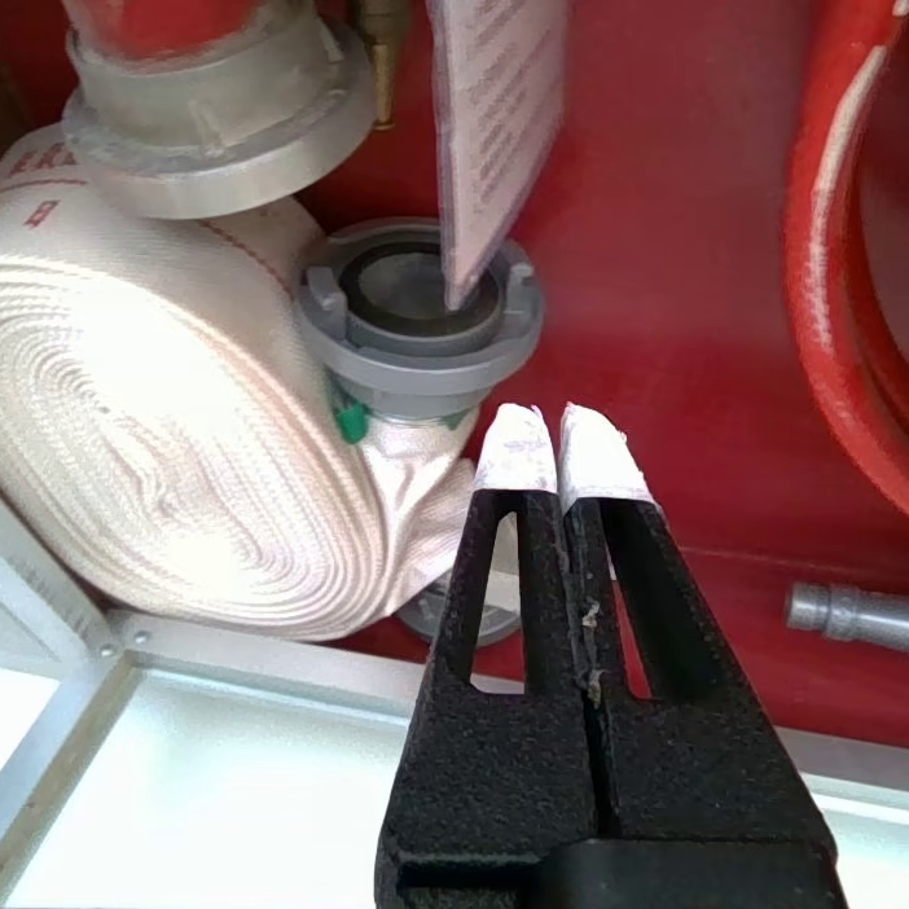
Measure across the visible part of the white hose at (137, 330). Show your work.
Physical size ≈ 28.8 cm
Edges: (2, 164), (372, 621)
Size in the image = √((372 - 2)² + (621 - 164)²) = 588 px
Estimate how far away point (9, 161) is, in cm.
37.4
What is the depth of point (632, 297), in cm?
42.4
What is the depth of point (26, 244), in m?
0.33
